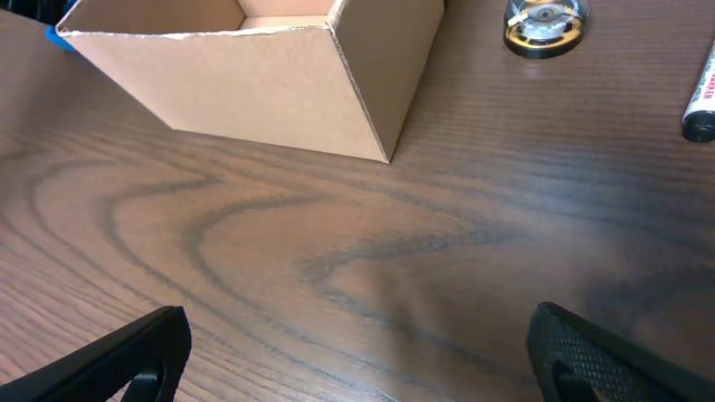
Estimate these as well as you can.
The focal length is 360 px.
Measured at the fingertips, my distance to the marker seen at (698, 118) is 0.188 meters.
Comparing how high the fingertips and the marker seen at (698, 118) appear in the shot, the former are lower.
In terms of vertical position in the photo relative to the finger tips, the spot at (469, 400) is further down.
